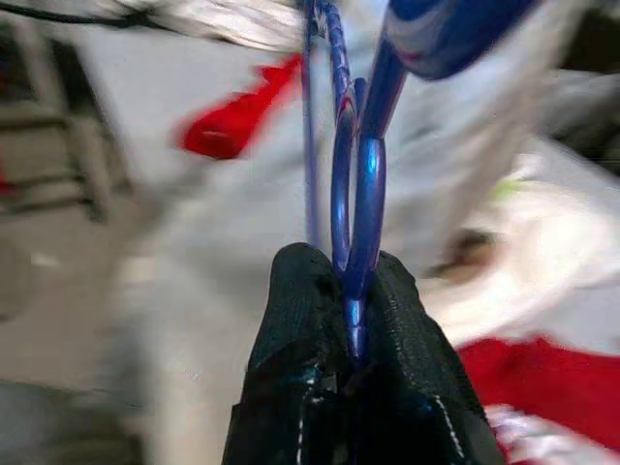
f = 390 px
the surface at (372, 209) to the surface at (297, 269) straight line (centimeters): 1.9
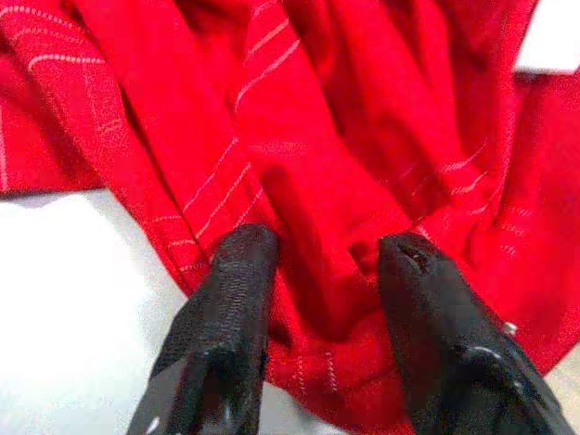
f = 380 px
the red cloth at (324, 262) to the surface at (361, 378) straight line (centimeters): 3.0
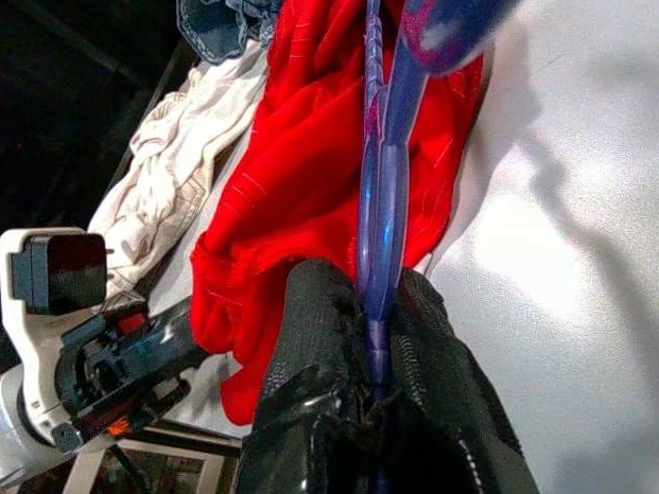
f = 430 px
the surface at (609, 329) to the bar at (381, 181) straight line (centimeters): 9.3
